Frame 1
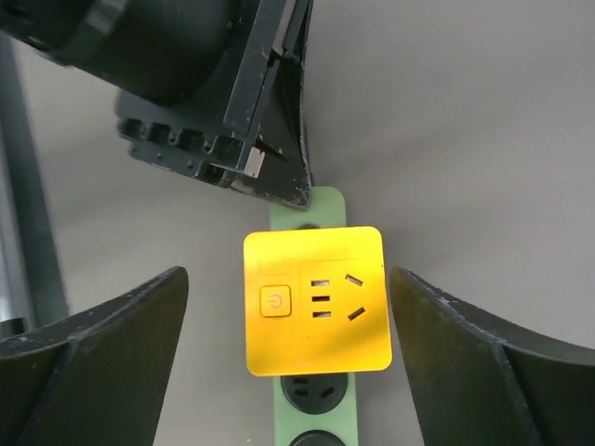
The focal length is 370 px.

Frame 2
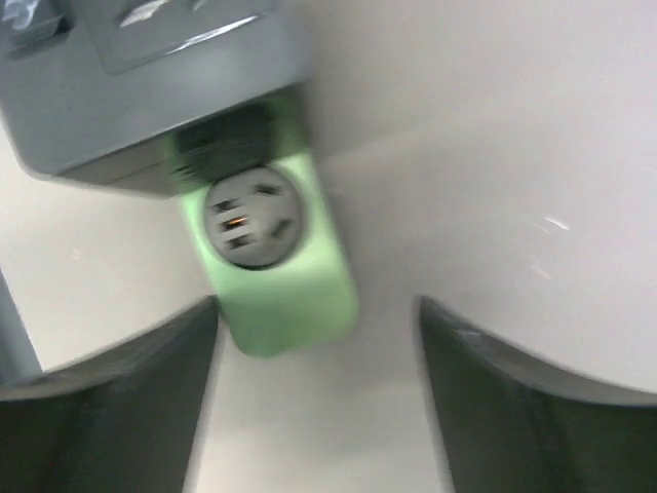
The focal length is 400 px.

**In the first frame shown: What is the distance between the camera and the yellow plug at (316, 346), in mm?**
145 mm

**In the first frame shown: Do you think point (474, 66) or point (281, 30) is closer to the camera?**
point (281, 30)

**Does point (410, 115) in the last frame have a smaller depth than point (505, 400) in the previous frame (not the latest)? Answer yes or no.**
no

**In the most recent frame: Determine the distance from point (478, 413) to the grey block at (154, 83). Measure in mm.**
96 mm

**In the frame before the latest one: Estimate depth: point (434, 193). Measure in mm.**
247 mm

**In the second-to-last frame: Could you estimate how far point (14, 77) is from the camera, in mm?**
274 mm

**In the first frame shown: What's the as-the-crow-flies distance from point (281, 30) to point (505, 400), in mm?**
121 mm

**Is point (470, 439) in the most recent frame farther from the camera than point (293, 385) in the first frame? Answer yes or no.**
no

